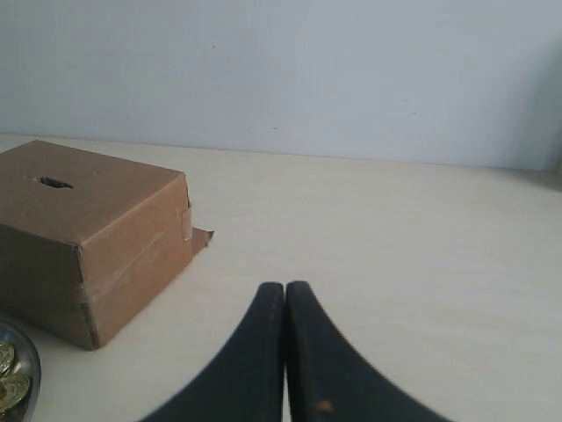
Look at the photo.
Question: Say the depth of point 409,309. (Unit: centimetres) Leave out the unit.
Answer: 40.5

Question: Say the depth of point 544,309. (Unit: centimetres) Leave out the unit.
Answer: 40.7

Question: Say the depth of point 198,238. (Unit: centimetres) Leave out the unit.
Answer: 47.3

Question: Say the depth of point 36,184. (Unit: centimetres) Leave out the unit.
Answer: 38.3

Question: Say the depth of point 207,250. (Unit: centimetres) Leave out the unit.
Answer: 48.1

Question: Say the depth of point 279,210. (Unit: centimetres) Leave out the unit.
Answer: 55.6

